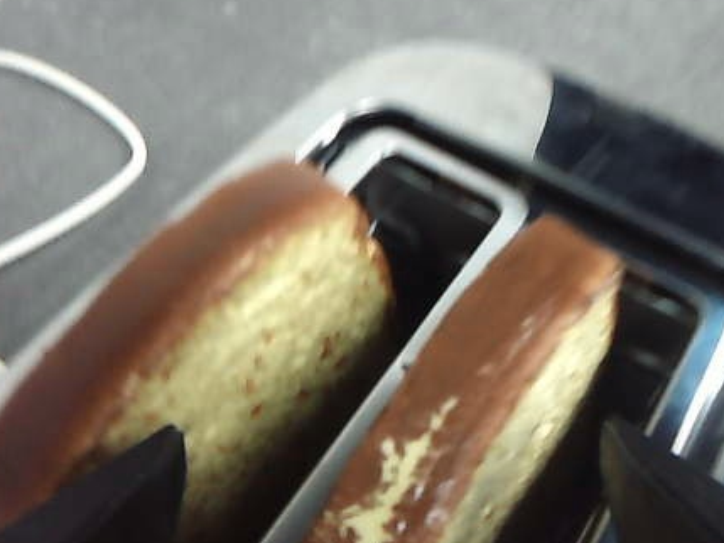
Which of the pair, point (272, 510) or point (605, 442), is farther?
point (272, 510)

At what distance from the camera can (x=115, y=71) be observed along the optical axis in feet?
1.621

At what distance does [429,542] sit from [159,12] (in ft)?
1.607

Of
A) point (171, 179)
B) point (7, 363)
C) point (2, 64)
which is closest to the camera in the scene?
point (7, 363)

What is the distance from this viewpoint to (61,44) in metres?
0.508

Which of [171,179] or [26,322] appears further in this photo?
[171,179]

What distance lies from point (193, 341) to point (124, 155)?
350 mm

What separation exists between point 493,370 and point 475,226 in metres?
0.082

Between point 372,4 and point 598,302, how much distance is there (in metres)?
0.434

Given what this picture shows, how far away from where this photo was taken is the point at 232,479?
0.164 m

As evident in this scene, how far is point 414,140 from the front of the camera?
20.6 cm

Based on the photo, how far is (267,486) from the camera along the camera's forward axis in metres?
0.178

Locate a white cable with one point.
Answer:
(98, 201)

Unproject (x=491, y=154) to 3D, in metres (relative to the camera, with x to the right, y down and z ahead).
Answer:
(0.035, -0.031, 0.202)

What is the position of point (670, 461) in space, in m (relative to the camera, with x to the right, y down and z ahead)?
(0.042, 0.026, 0.103)

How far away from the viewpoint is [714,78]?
1.592 ft

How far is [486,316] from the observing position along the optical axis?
0.130m

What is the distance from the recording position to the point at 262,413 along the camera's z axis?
0.166 meters
